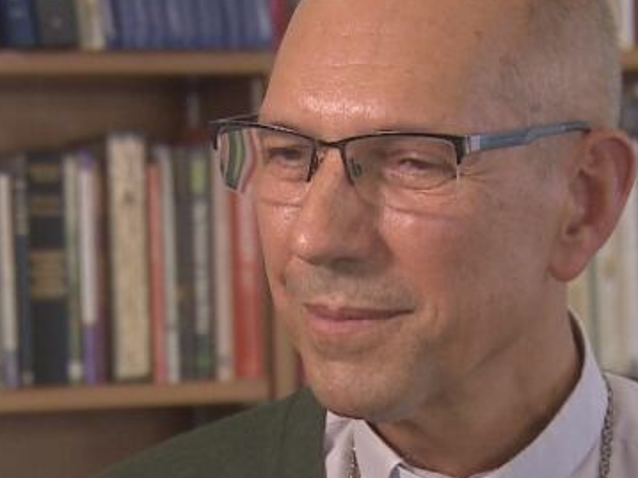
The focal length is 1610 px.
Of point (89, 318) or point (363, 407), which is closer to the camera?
point (363, 407)

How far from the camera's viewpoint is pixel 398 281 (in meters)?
1.07

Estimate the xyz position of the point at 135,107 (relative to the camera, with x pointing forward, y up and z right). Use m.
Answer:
(2.31, 0.19, -0.26)

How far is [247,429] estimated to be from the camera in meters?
1.30

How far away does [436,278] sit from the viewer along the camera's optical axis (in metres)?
1.07

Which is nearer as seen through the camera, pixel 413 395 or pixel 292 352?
pixel 413 395

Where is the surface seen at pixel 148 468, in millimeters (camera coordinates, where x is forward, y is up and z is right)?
(1277, -183, -136)

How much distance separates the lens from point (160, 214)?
2061mm

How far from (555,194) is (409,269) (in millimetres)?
131

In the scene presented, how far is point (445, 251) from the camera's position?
107 centimetres

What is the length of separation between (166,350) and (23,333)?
184mm

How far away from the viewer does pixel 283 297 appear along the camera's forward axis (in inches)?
43.9

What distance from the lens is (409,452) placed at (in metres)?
1.19

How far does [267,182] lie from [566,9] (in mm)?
237

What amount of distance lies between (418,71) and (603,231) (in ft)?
0.68

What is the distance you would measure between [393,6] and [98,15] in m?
0.97

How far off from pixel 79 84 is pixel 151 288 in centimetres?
38

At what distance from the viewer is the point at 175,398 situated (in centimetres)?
204

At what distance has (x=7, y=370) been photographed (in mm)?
2010

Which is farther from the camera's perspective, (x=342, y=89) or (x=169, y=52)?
(x=169, y=52)

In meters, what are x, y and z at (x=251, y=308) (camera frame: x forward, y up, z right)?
(2.09, -0.09, -0.09)
